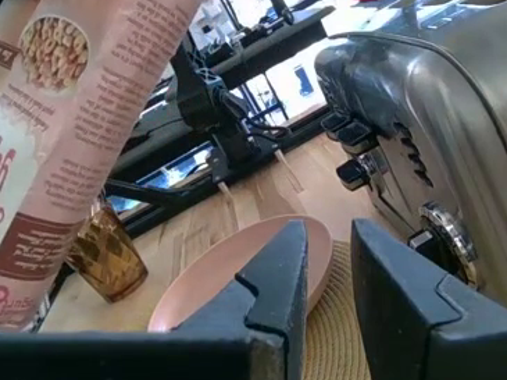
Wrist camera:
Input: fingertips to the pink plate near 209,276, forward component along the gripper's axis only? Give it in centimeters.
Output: The pink plate near 209,276 is 30.1 cm ahead.
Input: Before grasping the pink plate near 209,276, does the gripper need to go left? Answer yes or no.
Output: Yes
